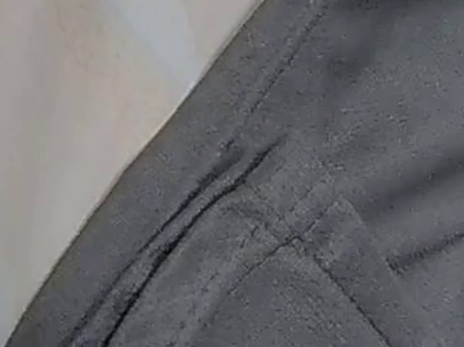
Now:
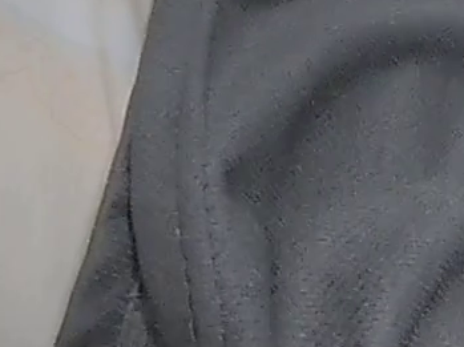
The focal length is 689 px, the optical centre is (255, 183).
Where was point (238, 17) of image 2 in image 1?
out of view
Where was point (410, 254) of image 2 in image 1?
[456, 111]
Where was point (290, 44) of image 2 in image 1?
out of view
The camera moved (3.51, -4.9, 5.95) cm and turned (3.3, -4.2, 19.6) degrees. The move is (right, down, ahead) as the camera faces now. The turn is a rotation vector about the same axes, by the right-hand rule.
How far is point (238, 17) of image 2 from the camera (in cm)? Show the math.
Match in image 1: out of view, so can't triangulate
Estimated depth ≈ 15.7 cm
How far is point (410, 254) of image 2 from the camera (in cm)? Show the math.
Match in image 1: (456, 111)
Lens distortion: small
With the camera's turn undone = (456, 111) rotated by (-3.3, 4.2, -19.6) degrees = (479, 76)
Shift in y = 76 - 254 = -178 px
Pixels from centre = 76 - 183 = -107 px
Depth = (focal length * move down - pixels from centre * move ahead) / shift = (689 * (-4.9) - (-107) * 5.95) / (-178) = (-3376.1 - (-636.65)) / (-178) = -2739.45 / (-178) = 15.4 cm
